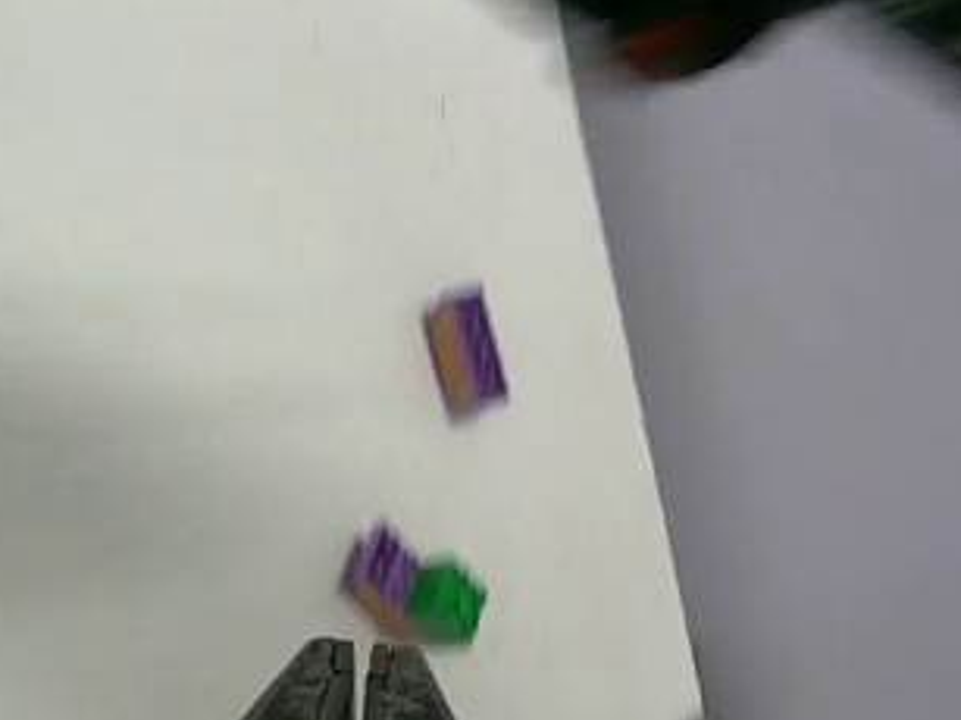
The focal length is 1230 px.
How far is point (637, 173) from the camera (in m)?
0.882
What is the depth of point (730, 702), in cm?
91.2
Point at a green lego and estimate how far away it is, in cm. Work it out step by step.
Location: (446, 599)
Edge pixels: (436, 639), (457, 564)
Size in the image = √((457 − 436)² + (639 − 564)²) = 78 px
Real size ≈ 3.7 cm
Depth = focal length × real size / size in the image = 1230 × 3.7 / 78 = 58.3 cm
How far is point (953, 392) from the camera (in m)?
0.788
